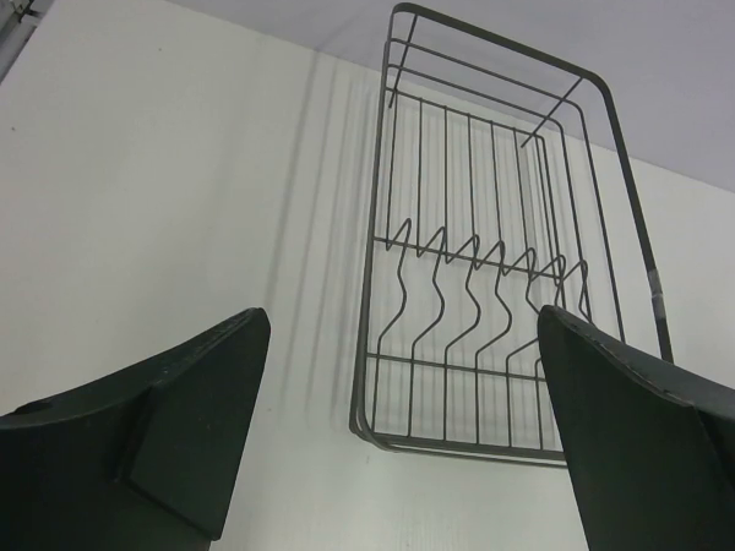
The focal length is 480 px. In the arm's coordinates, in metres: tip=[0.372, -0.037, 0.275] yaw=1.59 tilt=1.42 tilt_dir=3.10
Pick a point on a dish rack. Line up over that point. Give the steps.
Dish rack: pixel (494, 219)
Going straight down, the gripper lands at: (283, 445)
Offset right in the image ~ 0.196 m
Offset up in the image ~ 0.241 m
Image right, in the arm's axes = (cos(yaw), sin(yaw)) = (cos(1.59), sin(1.59)) = (-0.019, 1.000)
Image up, in the arm's axes = (-sin(yaw), cos(yaw)) = (-1.000, -0.019)
Move = offset right * image right + offset up * image up = 0.196 * (-0.019, 1.000) + 0.241 * (-1.000, -0.019) = (-0.245, 0.191) m
Target = tip + move = (0.372, -0.037) + (-0.245, 0.191) = (0.127, 0.154) m
Distance to move = sqrt((-0.245)**2 + 0.191**2) = 0.311 m
Already lined up (within 0.02 m)? 0.311 >= 0.02, so no
